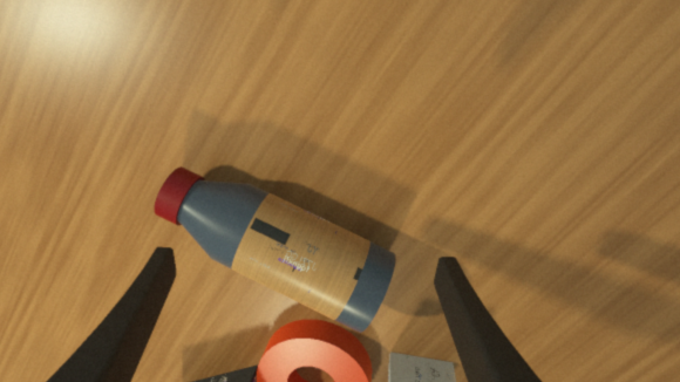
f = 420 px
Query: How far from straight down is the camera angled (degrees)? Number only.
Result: 20
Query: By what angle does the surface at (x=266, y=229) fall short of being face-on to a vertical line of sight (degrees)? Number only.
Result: 41
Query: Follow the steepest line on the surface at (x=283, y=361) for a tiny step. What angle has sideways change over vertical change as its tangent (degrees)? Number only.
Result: 90
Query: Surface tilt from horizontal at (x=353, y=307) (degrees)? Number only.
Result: 1
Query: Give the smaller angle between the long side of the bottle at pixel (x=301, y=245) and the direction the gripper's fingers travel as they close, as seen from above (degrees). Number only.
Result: 21
